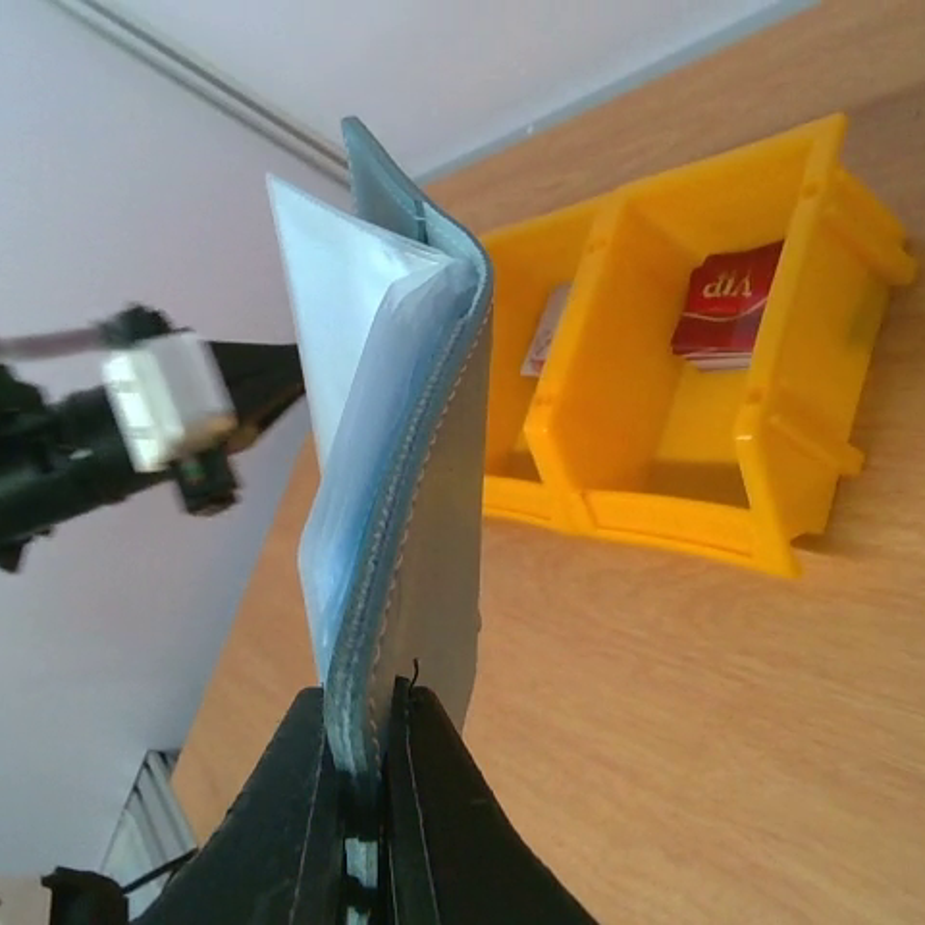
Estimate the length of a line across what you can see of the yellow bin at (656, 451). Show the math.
Physical size ≈ 18.2 cm
Opposite edges: (700, 162), (700, 554)
Apparent size = 554 − 162 = 392 px
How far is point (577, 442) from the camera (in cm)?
38.1
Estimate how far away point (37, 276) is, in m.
0.78
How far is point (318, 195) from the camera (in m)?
0.92
